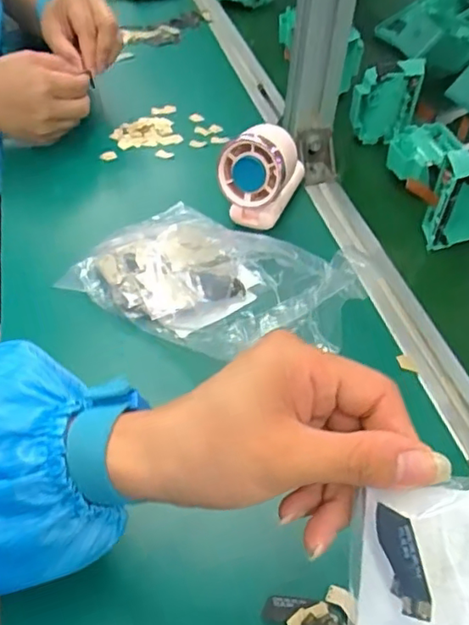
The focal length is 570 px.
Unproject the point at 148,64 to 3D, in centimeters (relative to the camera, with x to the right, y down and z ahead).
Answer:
(-12.3, -33.8, 86.4)

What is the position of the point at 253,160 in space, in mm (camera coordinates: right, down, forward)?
(14, -122, 506)

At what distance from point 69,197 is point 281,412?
489mm

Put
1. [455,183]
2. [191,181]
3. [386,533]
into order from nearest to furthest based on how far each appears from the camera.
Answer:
[386,533], [455,183], [191,181]

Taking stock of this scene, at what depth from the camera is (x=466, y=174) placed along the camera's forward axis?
0.511m

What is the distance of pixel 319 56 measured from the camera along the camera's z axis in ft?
1.999

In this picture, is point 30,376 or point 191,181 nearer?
point 30,376

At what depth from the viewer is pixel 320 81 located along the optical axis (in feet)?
2.035

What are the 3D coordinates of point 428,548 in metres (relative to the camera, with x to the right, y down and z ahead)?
(0.071, 0.087, 0.204)

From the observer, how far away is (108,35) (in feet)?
2.168

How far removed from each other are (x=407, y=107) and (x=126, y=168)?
0.310 metres

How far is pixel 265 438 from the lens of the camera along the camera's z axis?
20.7cm

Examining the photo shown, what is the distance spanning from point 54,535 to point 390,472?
0.480 feet

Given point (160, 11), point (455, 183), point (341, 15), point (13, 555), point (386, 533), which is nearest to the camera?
point (386, 533)

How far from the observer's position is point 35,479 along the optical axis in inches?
9.06

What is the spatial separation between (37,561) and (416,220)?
0.484m

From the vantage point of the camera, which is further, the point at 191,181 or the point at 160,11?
the point at 160,11

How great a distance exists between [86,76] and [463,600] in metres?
0.623

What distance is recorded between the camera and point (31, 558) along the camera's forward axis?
0.237 metres

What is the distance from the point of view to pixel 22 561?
0.776ft

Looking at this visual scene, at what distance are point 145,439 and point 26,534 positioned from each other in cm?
7.1

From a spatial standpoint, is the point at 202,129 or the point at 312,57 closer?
the point at 312,57

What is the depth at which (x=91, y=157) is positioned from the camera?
0.654 meters
